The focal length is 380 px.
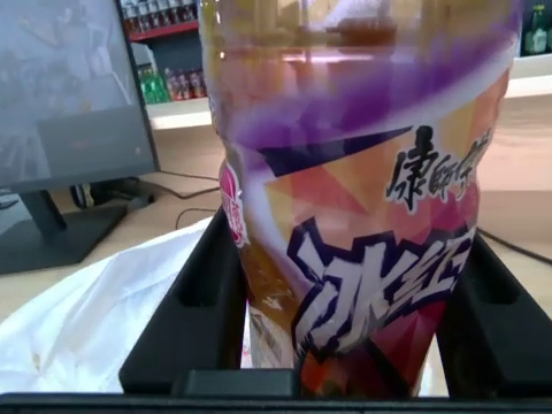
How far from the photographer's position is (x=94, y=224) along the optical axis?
2.199ft

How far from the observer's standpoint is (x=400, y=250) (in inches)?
2.65

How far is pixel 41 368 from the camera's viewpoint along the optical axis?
32.6 cm

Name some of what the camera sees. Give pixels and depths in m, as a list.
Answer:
- bottle [360,196]: 0.062 m

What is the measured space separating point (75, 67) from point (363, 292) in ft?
1.99

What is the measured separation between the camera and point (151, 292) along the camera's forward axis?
0.41 metres

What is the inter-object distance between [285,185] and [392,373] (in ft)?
0.18

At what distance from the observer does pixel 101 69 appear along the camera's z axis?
1.807 ft

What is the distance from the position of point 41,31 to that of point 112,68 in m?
0.11

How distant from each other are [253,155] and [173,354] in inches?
1.54

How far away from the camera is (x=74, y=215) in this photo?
725 mm

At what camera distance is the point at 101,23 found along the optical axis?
1.764ft

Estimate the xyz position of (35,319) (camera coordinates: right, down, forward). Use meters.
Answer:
(-0.205, 0.096, 0.339)

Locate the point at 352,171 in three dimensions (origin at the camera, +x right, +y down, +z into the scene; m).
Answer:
(0.013, -0.006, 0.061)

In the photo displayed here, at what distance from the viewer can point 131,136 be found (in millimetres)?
565

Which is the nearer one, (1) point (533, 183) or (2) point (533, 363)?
(2) point (533, 363)

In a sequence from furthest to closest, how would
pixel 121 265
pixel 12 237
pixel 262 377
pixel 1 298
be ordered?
1. pixel 12 237
2. pixel 1 298
3. pixel 121 265
4. pixel 262 377

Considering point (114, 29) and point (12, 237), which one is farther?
point (12, 237)
